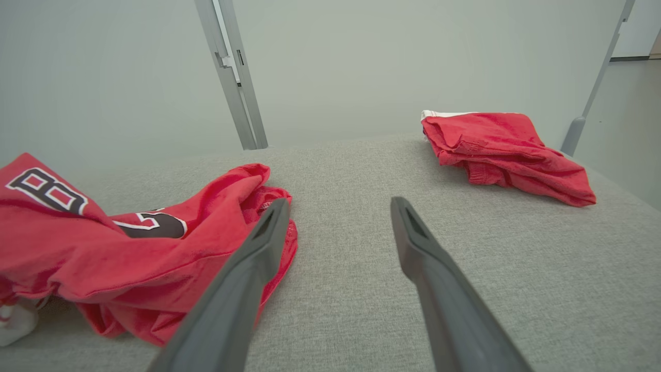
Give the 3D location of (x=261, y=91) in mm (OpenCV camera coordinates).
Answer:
(-180, -244, 672)

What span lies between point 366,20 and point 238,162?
460 millimetres

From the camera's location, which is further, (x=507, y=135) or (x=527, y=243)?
(x=507, y=135)

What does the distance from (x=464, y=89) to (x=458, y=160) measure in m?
0.53

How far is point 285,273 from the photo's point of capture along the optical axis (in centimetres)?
21.2

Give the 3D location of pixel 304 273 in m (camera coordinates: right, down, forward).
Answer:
(-0.020, 0.073, 0.209)

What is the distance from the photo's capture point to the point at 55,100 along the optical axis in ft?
2.15

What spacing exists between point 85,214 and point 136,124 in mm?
674

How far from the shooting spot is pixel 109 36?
1.918 feet

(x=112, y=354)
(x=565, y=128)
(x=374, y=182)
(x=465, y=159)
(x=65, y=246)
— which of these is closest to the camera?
(x=65, y=246)

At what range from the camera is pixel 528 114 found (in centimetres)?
72.5

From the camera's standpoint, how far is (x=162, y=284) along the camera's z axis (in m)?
0.15

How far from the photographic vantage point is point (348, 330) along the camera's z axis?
0.17 m

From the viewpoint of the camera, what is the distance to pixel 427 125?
35.0cm

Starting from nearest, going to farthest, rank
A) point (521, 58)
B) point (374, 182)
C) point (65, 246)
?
point (65, 246) → point (374, 182) → point (521, 58)

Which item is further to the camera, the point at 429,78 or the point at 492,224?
the point at 429,78

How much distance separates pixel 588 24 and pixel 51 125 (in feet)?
4.81

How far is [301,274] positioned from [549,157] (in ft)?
0.83

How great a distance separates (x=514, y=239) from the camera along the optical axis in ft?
0.73

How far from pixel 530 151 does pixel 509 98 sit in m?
0.59

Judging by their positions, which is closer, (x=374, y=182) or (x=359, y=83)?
(x=374, y=182)

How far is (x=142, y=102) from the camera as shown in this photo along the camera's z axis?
672mm

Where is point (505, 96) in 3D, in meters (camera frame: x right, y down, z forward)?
(0.491, -0.242, 0.697)
